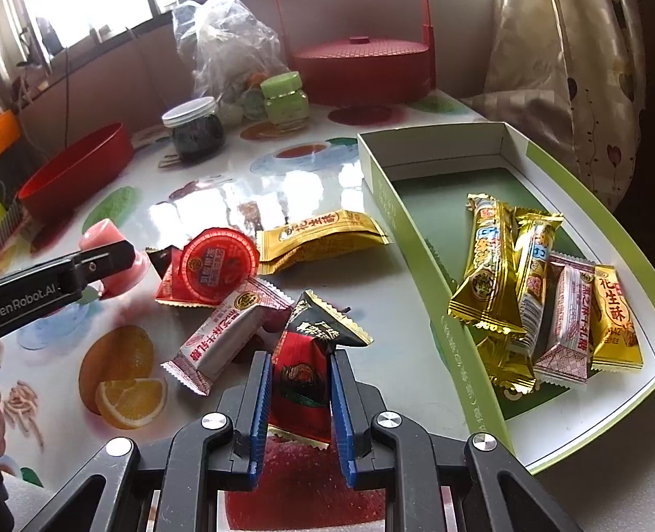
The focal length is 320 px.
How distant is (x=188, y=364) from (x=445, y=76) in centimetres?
71.5

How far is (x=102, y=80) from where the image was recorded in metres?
0.43

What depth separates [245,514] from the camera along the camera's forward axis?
101 mm

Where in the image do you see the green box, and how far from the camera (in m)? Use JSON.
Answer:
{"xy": [400, 217], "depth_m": 0.174}

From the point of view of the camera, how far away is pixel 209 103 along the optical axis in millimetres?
317

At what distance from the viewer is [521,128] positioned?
1.559ft

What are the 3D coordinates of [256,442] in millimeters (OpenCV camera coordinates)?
(-17, 45, 70)

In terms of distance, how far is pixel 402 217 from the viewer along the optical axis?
0.17 m

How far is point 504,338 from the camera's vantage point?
122 mm

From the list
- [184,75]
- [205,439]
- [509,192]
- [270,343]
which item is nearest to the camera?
[205,439]

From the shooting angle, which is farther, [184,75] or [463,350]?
[184,75]

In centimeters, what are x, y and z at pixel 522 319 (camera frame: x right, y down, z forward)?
(8.6, 2.2, 11.7)

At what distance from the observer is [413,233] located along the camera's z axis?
15.6 cm

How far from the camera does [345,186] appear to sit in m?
0.25

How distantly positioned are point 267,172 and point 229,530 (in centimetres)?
27.8

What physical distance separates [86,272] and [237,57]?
38.0 centimetres

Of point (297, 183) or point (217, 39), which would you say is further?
point (217, 39)

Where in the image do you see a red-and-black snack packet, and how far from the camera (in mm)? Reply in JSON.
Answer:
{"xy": [303, 381], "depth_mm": 110}

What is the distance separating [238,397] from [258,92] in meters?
0.42
